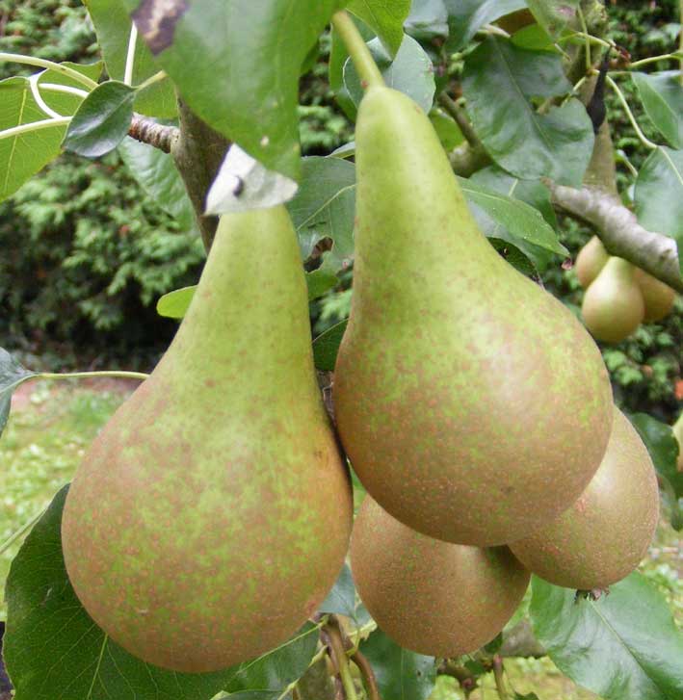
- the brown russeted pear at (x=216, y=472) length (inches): 4.4
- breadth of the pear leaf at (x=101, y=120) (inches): 0.5
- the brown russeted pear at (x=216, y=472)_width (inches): 2.4
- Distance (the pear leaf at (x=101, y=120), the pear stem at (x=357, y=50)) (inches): 2.9
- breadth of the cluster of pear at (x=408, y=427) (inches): 5.3
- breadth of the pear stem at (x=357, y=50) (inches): 0.2
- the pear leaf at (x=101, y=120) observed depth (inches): 12.8
